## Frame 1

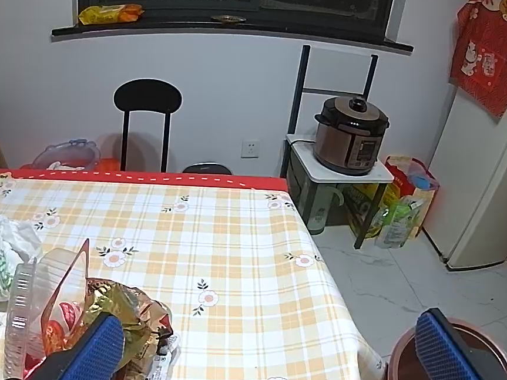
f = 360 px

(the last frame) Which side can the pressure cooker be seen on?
right
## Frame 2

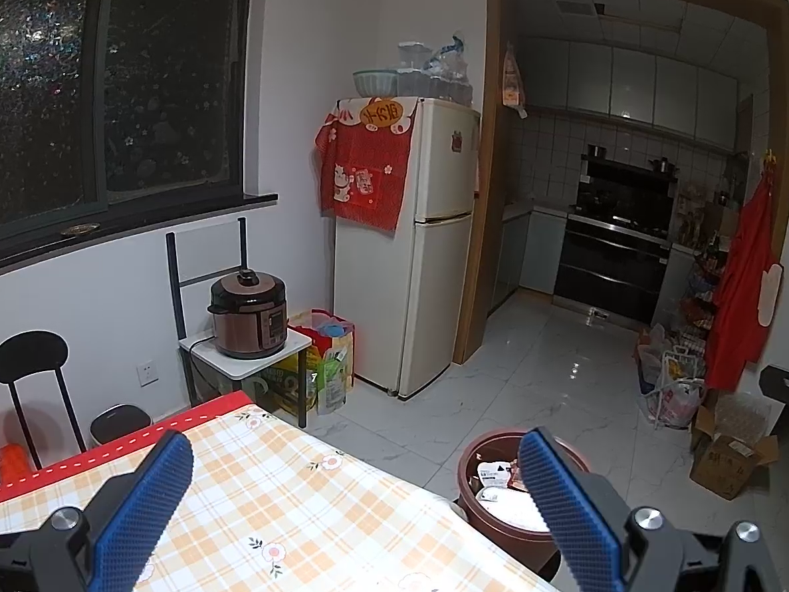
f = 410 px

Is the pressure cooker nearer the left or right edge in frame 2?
left
